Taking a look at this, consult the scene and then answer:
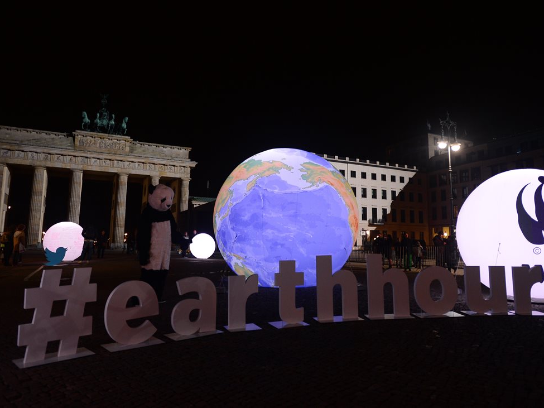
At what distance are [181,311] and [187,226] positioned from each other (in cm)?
4616

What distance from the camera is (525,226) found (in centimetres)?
672

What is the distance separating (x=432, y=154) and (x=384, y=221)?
1657 cm

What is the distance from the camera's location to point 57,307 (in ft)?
24.2

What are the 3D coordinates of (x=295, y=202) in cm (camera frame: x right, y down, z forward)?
(54, -3, 824)

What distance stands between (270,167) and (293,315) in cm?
394

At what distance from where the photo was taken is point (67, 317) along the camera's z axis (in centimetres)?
435

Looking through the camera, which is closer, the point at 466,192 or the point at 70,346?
the point at 70,346

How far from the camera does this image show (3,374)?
12.0 ft

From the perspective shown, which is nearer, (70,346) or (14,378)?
(14,378)

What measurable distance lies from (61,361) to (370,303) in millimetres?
4488

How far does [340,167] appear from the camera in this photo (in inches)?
2356

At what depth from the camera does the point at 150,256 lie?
23.1 ft

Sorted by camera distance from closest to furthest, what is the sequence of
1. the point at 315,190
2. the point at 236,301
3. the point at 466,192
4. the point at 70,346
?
1. the point at 70,346
2. the point at 236,301
3. the point at 315,190
4. the point at 466,192

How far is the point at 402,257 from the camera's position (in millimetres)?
20527

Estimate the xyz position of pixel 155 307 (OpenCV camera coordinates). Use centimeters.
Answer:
(-155, 138, 496)

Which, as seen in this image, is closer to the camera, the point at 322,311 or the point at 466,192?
the point at 322,311

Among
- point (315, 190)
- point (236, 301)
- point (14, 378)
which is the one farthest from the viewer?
point (315, 190)

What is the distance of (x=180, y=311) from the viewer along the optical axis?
194 inches

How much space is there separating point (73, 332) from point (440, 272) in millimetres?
5492

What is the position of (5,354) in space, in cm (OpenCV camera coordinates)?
(-305, 172, 431)

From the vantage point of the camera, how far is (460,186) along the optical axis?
187 feet

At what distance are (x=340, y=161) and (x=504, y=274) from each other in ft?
179
